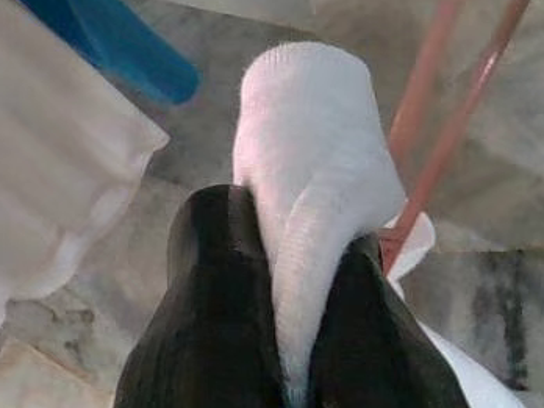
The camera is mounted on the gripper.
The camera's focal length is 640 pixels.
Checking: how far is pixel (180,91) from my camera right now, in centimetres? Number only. 92.6
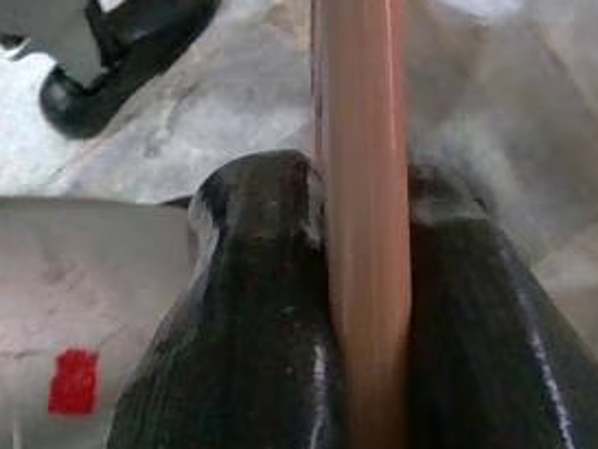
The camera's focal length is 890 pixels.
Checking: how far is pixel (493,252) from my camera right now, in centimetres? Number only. 6.9
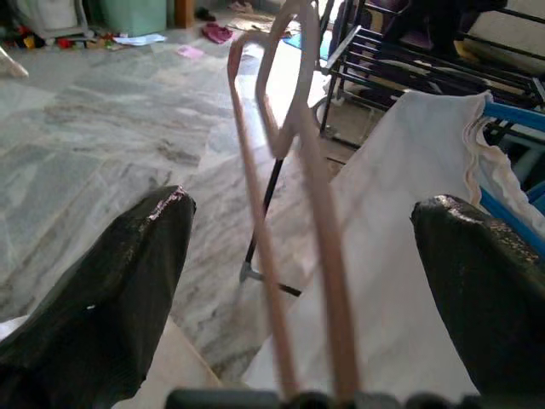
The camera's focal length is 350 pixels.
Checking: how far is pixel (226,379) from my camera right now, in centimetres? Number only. 76.1
